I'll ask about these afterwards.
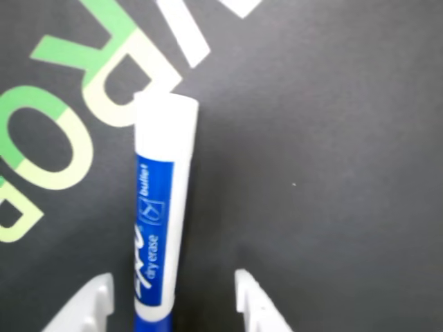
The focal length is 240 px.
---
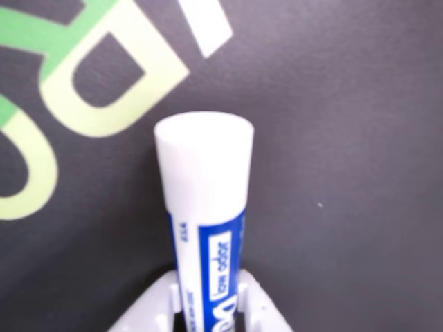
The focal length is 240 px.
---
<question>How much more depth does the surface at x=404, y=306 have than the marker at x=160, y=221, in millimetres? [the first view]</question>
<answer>35</answer>
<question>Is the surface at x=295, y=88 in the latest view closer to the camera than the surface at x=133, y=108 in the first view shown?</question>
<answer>yes</answer>
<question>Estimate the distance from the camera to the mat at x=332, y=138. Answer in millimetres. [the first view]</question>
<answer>86</answer>
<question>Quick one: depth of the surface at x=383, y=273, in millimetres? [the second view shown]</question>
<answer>95</answer>
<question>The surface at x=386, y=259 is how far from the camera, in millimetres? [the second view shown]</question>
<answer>91</answer>
